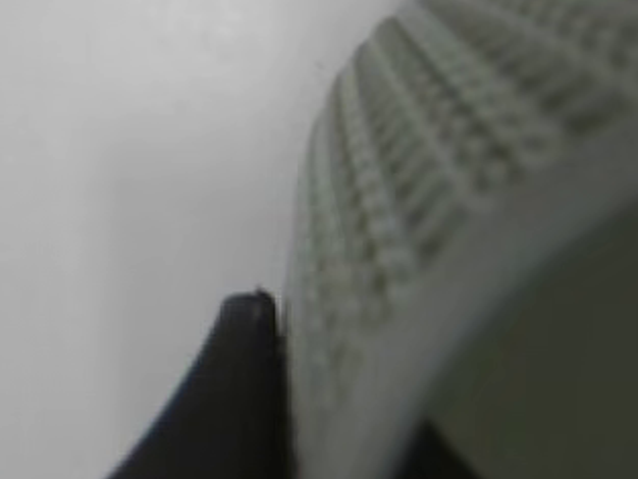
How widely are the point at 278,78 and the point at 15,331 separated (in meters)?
0.08

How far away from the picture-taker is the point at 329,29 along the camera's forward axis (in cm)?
19.0

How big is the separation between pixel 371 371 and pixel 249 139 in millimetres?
109

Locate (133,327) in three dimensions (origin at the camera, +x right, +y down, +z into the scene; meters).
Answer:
(-0.038, 0.018, 0.209)

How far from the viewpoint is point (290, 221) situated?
7.88 inches

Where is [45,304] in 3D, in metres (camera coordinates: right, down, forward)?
(-0.057, 0.013, 0.209)

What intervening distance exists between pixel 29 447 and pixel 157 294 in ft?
0.15

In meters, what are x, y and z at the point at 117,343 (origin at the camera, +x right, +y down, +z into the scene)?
(-0.042, 0.021, 0.210)

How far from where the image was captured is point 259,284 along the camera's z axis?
20.5cm

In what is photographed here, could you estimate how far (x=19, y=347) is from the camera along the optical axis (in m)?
0.21

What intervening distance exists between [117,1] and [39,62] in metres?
0.02

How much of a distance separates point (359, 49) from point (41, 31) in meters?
0.06

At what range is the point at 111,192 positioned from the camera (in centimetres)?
20.1

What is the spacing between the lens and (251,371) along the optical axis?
0.10 meters

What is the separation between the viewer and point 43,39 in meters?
0.19

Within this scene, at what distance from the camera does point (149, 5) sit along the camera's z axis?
0.19 meters

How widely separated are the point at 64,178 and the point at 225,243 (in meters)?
0.04

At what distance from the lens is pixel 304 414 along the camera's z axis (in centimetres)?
9.6
